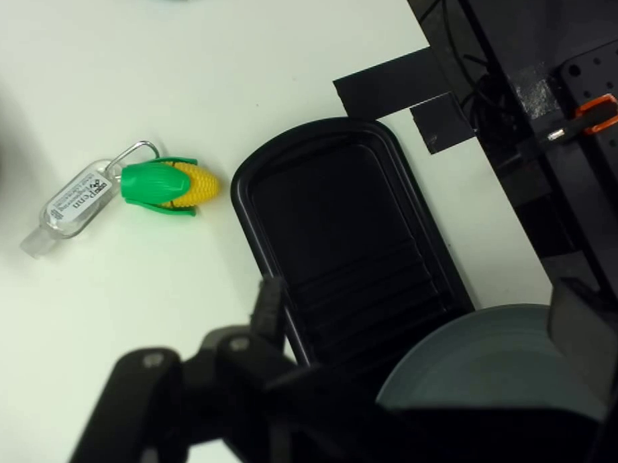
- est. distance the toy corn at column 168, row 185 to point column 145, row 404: 12.3 in
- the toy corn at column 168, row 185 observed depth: 15.3 in
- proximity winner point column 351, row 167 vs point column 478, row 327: Point column 478, row 327
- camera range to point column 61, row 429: 15.6 in
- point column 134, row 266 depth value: 16.5 in
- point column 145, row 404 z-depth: 3.7 in
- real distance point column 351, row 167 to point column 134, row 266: 8.1 in
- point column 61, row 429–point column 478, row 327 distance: 13.2 in
